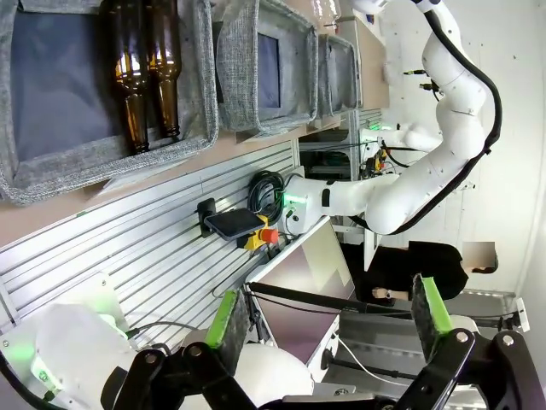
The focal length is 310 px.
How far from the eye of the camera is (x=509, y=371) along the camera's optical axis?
66 mm

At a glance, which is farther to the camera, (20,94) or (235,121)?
(235,121)

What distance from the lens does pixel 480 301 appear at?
3.19m

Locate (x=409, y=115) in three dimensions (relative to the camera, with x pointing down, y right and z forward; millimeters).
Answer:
(-971, 1415, 2888)

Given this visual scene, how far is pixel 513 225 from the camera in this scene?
2772 millimetres

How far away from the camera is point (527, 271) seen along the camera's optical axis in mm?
2784

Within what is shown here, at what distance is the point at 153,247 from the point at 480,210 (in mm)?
3496

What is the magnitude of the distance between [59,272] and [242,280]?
54.3 cm

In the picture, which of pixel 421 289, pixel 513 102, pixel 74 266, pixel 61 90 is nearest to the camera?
pixel 421 289

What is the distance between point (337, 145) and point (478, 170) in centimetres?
196.8

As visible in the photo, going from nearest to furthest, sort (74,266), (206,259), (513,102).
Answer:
1. (74,266)
2. (206,259)
3. (513,102)

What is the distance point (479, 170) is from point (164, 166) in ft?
11.27

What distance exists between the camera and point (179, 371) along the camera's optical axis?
0.09m

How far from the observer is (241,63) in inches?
16.07

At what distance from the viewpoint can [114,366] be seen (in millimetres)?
295

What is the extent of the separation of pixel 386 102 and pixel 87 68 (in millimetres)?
2502

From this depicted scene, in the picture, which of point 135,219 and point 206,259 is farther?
point 206,259

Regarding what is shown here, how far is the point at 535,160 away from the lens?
7.852 ft

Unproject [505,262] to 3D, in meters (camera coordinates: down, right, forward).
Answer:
(0.638, 2.802, 2.949)

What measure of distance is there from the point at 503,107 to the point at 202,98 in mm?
3318

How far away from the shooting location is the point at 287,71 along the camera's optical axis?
64.8cm

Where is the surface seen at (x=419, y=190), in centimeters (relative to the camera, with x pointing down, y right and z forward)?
(-5.3, 39.4, 77.0)

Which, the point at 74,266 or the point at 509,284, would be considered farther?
the point at 509,284
